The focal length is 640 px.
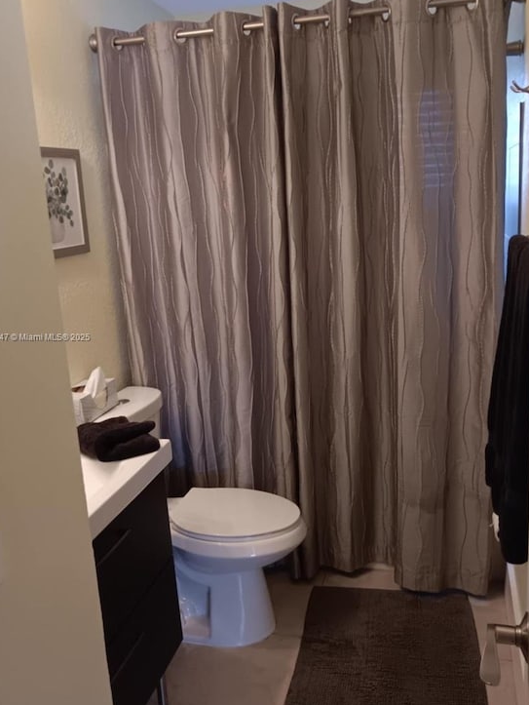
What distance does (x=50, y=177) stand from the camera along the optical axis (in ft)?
6.77

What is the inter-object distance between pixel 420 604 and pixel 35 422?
2014mm

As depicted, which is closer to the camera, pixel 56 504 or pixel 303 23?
pixel 56 504

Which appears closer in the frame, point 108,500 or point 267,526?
point 108,500

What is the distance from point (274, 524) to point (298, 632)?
46 cm

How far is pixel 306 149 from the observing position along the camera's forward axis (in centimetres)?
225

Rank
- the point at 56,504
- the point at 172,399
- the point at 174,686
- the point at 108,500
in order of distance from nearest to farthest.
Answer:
1. the point at 56,504
2. the point at 108,500
3. the point at 174,686
4. the point at 172,399

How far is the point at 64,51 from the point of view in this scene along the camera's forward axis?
214 cm

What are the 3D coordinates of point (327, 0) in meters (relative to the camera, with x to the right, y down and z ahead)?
(0.27, -1.50, 2.69)

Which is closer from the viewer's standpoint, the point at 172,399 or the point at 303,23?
the point at 303,23

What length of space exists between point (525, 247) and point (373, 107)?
1.06 metres

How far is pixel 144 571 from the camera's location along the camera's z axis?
1.77 metres

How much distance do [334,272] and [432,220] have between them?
15.3 inches

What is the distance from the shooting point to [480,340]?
86.4 inches

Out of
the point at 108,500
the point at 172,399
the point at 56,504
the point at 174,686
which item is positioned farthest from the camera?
the point at 172,399

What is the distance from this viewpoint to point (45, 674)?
0.85 m

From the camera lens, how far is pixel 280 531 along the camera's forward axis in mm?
2150

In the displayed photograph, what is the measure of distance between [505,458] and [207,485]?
151cm

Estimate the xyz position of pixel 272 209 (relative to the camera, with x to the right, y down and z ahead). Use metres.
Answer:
(0.03, -0.51, 2.25)

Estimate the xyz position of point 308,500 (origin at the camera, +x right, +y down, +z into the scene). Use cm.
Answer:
(17, 57, 249)

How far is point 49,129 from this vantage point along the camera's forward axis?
6.82 ft

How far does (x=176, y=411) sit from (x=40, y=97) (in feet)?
4.01

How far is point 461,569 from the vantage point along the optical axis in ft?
7.95
